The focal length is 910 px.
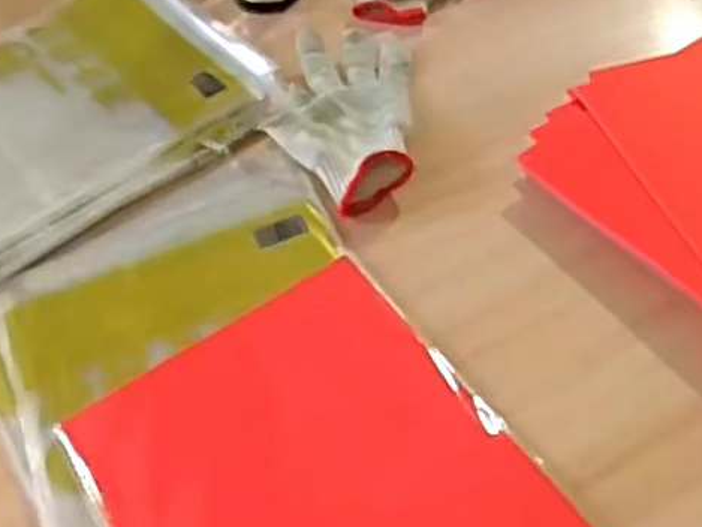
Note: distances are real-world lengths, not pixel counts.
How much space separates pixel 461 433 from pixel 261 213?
0.701 ft

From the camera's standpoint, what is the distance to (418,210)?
65.7cm

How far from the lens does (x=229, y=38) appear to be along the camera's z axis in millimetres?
769

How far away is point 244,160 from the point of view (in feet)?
2.242

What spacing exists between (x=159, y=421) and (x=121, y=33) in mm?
358

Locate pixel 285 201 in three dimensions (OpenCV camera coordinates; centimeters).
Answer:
(-4.7, -4.5, 65.9)

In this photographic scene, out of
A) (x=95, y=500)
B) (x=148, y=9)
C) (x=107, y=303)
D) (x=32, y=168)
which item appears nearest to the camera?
(x=95, y=500)

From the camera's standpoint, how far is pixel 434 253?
63.9 cm

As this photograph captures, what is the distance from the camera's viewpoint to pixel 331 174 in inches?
26.25

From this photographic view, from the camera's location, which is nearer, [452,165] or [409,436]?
[409,436]

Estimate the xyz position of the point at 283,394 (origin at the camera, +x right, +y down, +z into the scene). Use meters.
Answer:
(-0.042, 0.081, 0.591)

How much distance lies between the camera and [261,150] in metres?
0.687

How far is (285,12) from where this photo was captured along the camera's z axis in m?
0.818

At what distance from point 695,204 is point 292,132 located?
0.322m

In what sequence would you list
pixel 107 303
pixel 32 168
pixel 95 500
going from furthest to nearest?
pixel 32 168, pixel 107 303, pixel 95 500

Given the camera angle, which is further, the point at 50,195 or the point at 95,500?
the point at 50,195

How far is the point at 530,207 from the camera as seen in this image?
647 millimetres

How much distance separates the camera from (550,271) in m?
0.618

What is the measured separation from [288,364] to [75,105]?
29.8 centimetres

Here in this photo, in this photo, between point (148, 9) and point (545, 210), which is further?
point (148, 9)

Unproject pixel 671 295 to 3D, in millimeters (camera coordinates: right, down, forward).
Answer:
(207, 21, 586)

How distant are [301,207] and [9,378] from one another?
0.218 meters

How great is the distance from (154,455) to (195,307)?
97 mm
